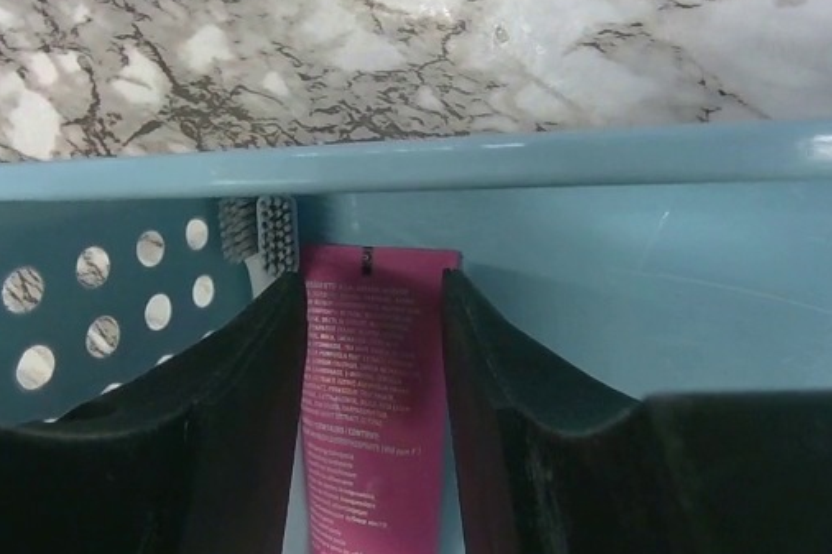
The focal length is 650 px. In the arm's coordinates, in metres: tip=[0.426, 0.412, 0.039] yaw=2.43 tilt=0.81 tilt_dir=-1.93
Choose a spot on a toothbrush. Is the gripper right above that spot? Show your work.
Toothbrush: pixel (258, 227)
Spot straight below the gripper: (382, 282)
Error right in the picture ≈ -0.035 m
Error up in the picture ≈ 0.012 m
Picture right, in the arm's axes = (cos(yaw), sin(yaw)) = (cos(2.43), sin(2.43)) = (-0.757, 0.653)
Picture up, in the arm's axes = (-sin(yaw), cos(yaw)) = (-0.653, -0.757)
Move = error right · picture right + error up · picture up = -0.035 · (-0.757, 0.653) + 0.012 · (-0.653, -0.757) = (0.019, -0.032) m
Goal = tip + move = (0.426, 0.412) + (0.019, -0.032) = (0.445, 0.380) m
Distance to move = √(0.019² + (-0.032)²) = 0.037 m
Lined up (within 0.02 m)? 0.037 ≥ 0.02, so no
